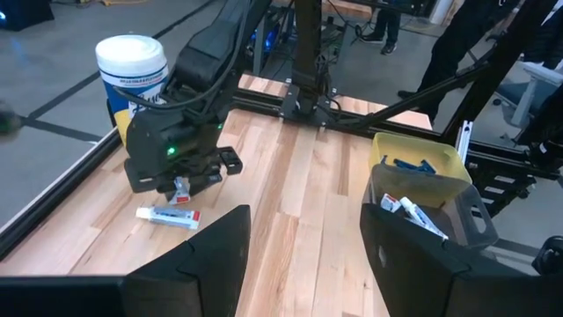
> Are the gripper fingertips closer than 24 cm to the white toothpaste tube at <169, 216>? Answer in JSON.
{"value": false}
